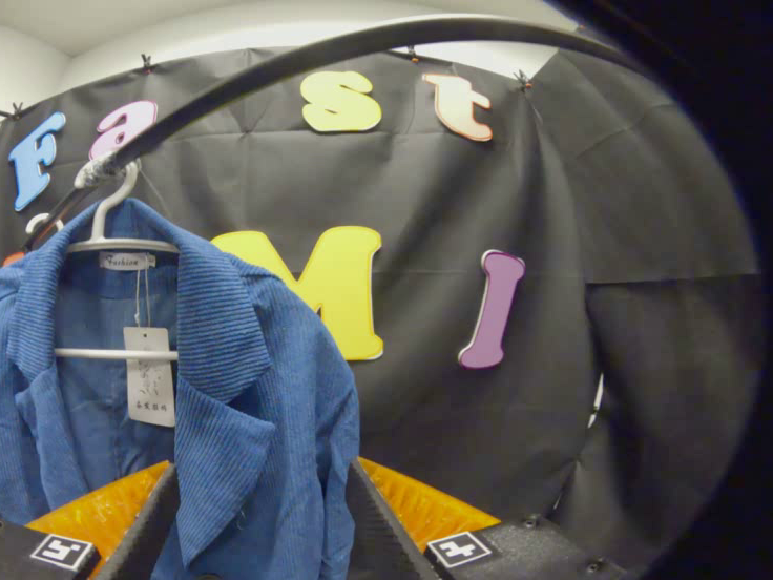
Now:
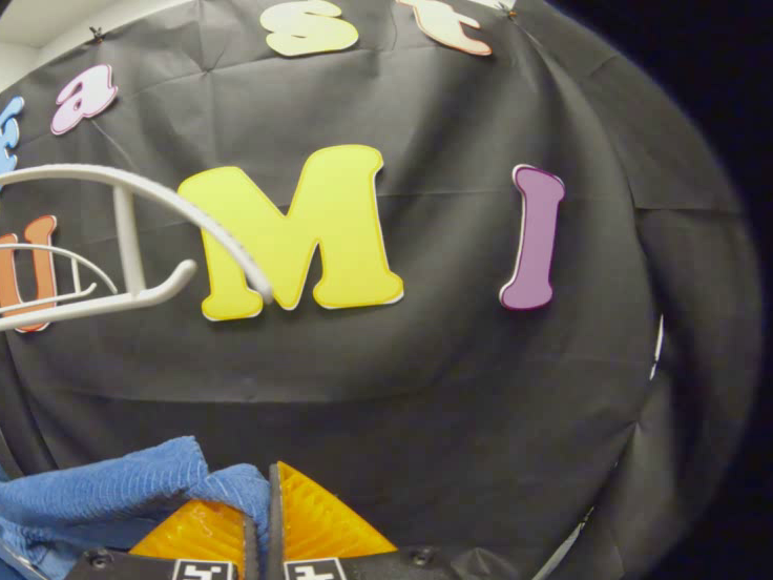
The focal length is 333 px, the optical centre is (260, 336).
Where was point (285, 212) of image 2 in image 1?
[297, 278]
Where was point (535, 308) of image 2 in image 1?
[487, 367]
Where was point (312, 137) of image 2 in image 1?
[327, 213]
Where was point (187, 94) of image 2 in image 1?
[225, 152]
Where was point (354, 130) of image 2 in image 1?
[362, 212]
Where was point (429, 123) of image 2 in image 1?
[423, 212]
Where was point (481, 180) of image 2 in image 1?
[456, 262]
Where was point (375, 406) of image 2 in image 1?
hidden
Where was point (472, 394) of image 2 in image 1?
[431, 434]
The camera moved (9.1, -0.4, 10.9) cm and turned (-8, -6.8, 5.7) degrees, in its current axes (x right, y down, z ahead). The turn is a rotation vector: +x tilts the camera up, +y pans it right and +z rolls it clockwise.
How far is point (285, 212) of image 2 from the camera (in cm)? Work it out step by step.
In image 1: (297, 278)
Lens distortion: too large to triangulate
Depth by eye ≈ 51.3 cm
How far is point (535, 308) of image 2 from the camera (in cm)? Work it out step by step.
In image 1: (487, 367)
Lens distortion: too large to triangulate
Depth by eye ≈ 43.9 cm
